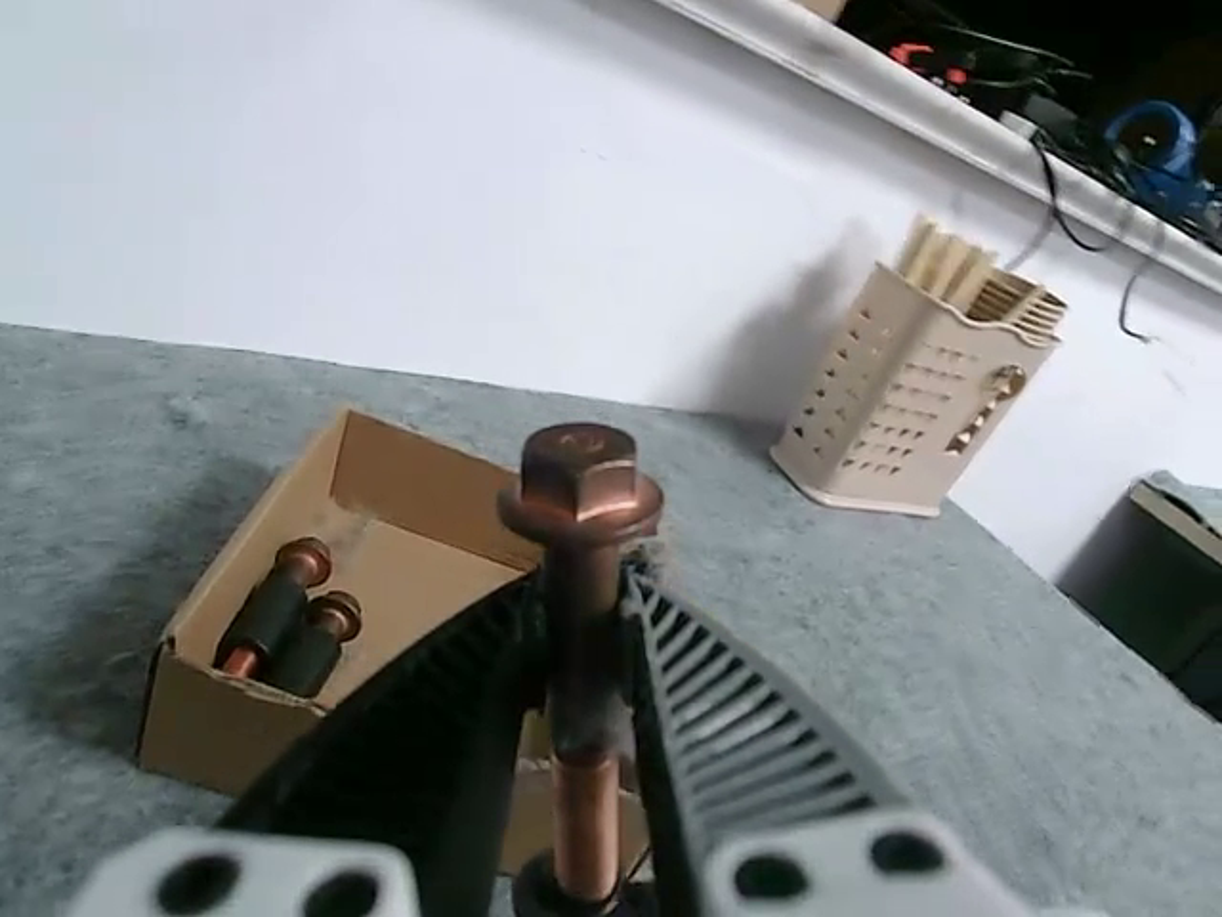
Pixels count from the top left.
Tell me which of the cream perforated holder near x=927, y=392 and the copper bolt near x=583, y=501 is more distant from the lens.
The cream perforated holder.

